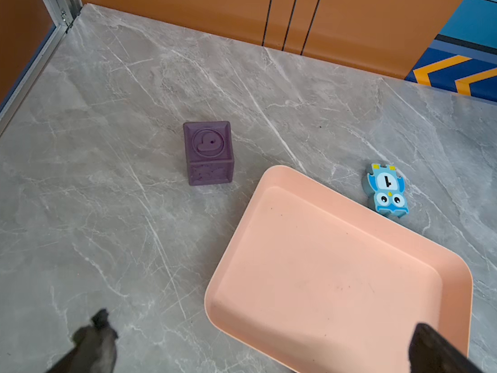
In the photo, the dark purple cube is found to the left of the gripper.
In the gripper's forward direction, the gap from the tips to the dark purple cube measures 27.2 centimeters.
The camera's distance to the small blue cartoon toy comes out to 41.1 centimeters.
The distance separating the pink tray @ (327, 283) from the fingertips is 28.1 centimeters.
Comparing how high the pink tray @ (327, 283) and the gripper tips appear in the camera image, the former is higher.
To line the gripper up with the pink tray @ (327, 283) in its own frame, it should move 7.2 centimeters right and 18.5 centimeters down.
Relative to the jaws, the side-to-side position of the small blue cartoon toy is 16.1 centimeters right.
